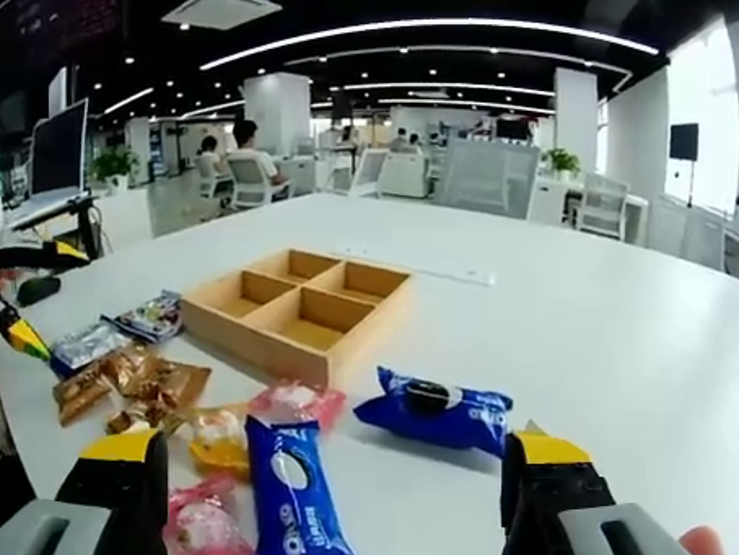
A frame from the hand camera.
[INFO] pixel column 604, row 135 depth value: 455 centimeters
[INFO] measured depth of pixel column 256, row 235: 74 centimeters
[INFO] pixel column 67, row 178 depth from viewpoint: 58 centimeters
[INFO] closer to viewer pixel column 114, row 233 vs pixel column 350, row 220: pixel column 350, row 220
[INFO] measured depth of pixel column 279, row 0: 254 centimeters
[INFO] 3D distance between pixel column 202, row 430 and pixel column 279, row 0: 381 centimeters
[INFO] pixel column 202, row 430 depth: 21 centimeters
